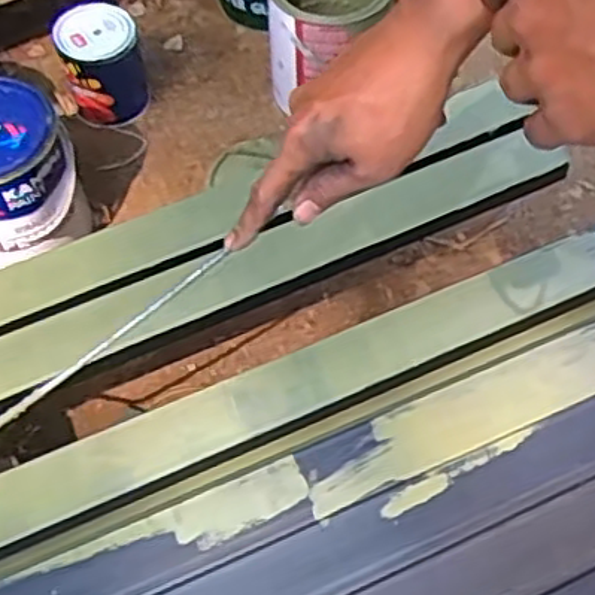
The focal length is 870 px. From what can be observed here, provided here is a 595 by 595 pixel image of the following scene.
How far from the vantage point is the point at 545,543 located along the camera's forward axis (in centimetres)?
64.7

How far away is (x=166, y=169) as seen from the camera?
1.20 metres

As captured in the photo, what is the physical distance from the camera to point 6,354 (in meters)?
0.76

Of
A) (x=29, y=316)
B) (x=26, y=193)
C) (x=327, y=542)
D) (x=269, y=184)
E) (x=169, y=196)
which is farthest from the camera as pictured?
(x=169, y=196)

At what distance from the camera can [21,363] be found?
2.461 feet

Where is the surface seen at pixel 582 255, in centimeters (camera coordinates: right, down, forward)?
(25.5, -3.7, 76.8)

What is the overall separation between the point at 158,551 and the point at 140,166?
2.194ft

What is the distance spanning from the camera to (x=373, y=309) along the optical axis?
3.509 feet

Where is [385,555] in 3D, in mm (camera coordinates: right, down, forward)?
(66, 193, 652)

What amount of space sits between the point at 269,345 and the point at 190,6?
614 millimetres

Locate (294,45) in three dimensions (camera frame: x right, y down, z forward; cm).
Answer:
(-0.4, -32.8, 112.5)

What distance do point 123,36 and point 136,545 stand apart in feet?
2.39

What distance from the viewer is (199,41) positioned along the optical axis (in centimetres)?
134.3

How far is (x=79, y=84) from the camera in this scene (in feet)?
3.87

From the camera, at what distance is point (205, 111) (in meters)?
1.26

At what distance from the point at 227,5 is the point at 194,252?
0.66 m

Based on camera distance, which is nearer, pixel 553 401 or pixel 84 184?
pixel 553 401

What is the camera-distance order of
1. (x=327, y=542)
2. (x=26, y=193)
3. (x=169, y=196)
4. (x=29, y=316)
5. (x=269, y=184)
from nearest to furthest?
(x=269, y=184)
(x=327, y=542)
(x=29, y=316)
(x=26, y=193)
(x=169, y=196)

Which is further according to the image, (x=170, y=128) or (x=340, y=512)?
(x=170, y=128)

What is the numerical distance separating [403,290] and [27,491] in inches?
21.60

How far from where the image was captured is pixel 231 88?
1.28 meters

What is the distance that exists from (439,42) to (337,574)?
0.40m

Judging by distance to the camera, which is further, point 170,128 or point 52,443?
point 170,128
